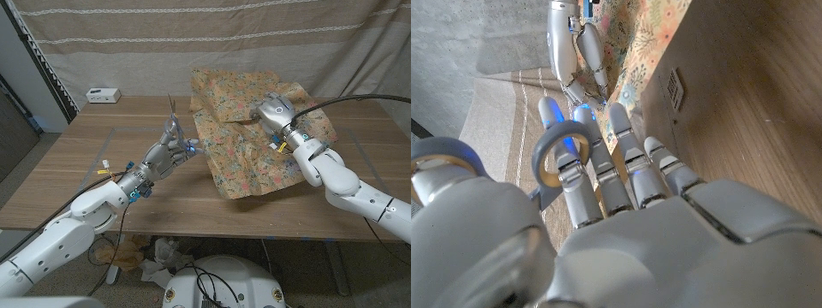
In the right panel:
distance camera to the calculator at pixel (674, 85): 48.3 cm
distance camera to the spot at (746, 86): 26.2 cm
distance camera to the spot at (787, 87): 20.7 cm
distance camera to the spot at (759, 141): 24.3 cm
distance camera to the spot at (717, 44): 32.0 cm
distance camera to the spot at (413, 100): 112.8 cm
